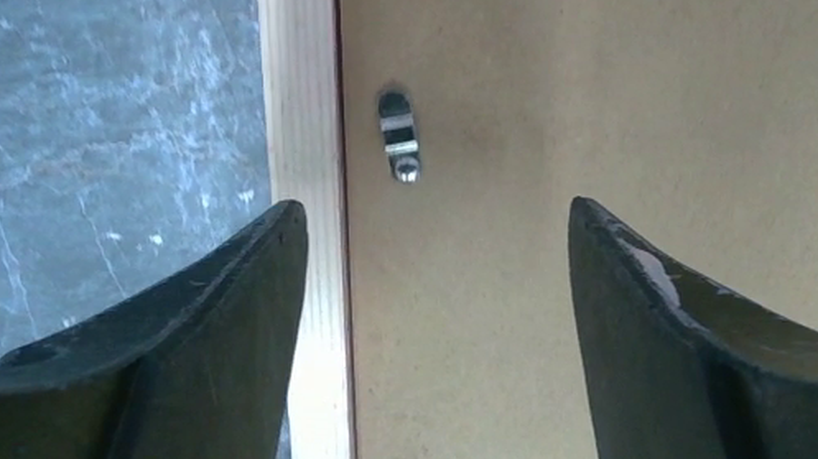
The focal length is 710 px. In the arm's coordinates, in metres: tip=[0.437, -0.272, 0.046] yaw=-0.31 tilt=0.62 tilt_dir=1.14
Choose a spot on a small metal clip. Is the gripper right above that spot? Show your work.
Small metal clip: pixel (395, 111)
Where the gripper would land: (426, 171)
Error right in the image ≈ -0.007 m
Error up in the image ≈ 0.017 m
Image right, in the arm's axes = (cos(yaw), sin(yaw)) = (cos(-0.31), sin(-0.31)) = (0.952, -0.305)
Image up, in the arm's axes = (-sin(yaw), cos(yaw)) = (0.305, 0.952)
Move = error right × image right + error up × image up = -0.007 × (0.952, -0.305) + 0.017 × (0.305, 0.952) = (-0.001, 0.018) m
Goal = tip + move = (0.437, -0.272) + (-0.001, 0.018) = (0.436, -0.254) m
Length of the move = √((-0.001)² + 0.018²) = 0.018 m
Lined up (within 0.02 m)? 0.018 < 0.02, so yes
